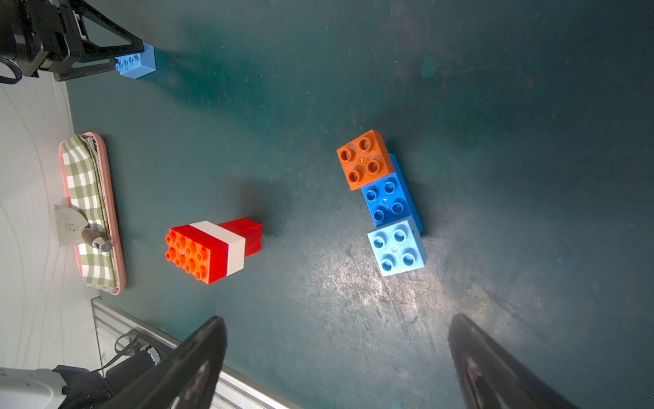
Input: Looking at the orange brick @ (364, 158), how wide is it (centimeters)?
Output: 3.4 cm
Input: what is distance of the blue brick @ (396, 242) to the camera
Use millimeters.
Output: 159 mm
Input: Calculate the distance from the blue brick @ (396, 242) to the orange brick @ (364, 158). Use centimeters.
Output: 6.0 cm
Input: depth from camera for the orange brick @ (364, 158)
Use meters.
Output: 0.168 m
